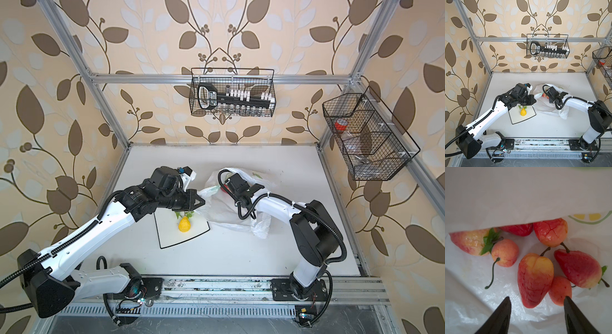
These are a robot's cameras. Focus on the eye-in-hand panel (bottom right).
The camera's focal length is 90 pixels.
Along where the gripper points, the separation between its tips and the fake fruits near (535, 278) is 2.7 centimetres.
